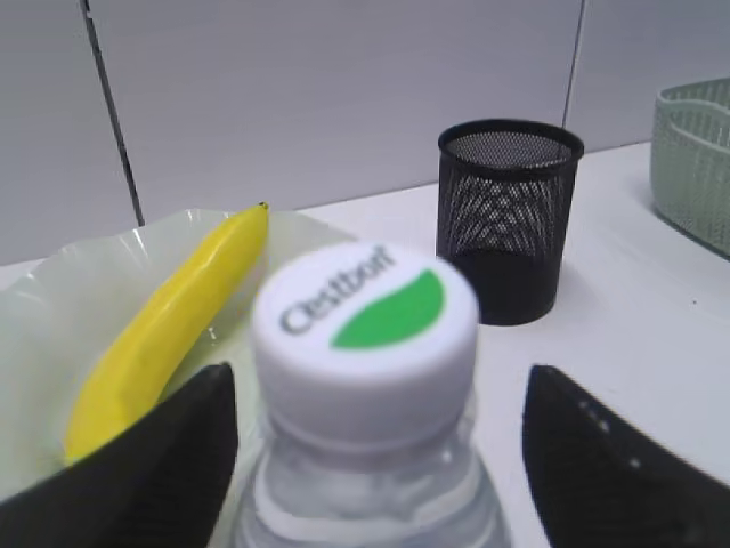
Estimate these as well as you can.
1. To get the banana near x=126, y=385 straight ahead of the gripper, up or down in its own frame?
In gripper coordinates, the vertical direction toward the banana near x=126, y=385 is down.
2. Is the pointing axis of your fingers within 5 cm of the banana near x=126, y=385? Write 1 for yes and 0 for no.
0
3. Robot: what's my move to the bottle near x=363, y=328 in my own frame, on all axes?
0.2 cm to the left, 3.7 cm up and 3.5 cm back to get there.
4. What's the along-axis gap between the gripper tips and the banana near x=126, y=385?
It's 11.6 cm.
